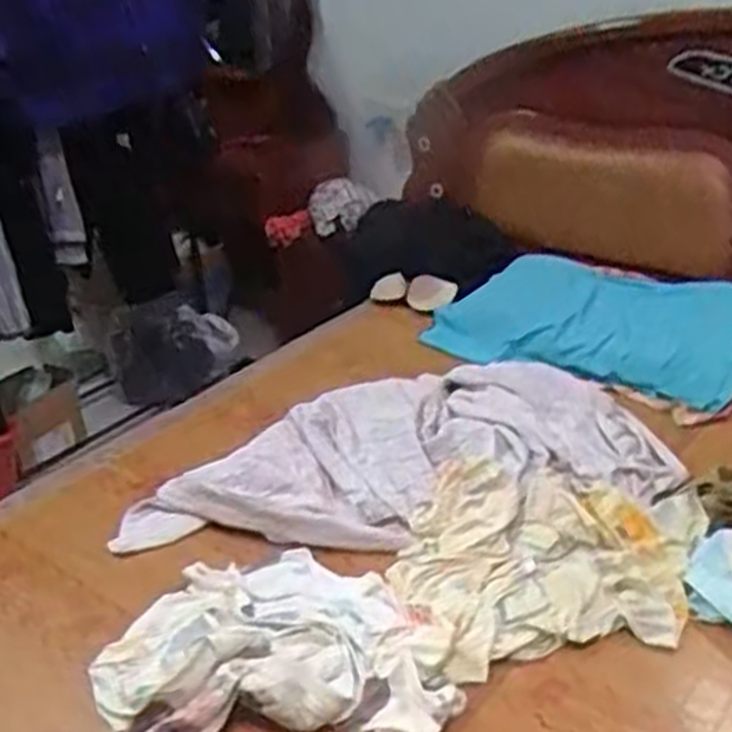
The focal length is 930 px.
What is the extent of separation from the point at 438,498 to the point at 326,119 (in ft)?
4.820

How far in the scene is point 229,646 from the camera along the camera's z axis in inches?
46.19

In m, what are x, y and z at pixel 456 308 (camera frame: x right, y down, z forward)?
(0.205, -0.130, 2.086)

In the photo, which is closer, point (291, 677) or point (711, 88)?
point (291, 677)

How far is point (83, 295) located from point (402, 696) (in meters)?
1.667

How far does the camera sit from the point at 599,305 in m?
2.002

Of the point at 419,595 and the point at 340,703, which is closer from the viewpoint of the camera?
the point at 340,703

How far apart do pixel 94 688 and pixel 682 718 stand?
75.3 cm

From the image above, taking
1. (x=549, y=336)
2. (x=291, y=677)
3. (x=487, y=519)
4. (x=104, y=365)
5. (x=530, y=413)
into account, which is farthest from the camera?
(x=104, y=365)

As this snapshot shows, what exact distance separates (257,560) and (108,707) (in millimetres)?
337

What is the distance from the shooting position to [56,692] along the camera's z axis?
120.3 cm

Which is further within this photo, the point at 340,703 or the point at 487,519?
the point at 487,519

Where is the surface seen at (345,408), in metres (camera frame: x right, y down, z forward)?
(-0.036, 0.076, 1.672)

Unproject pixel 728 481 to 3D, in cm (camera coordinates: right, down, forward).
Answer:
(62.3, 19.9, 158.7)

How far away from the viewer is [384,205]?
2.658 meters

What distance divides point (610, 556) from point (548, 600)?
14.1 cm

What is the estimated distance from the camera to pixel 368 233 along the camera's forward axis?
105.14 inches

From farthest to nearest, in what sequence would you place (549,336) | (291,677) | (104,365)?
(104,365), (549,336), (291,677)

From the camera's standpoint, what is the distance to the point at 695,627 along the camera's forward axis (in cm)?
131.8

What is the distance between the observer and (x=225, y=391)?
181.4 cm

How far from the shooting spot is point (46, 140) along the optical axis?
1.945m

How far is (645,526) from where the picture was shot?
146.5cm

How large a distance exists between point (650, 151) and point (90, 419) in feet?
5.491
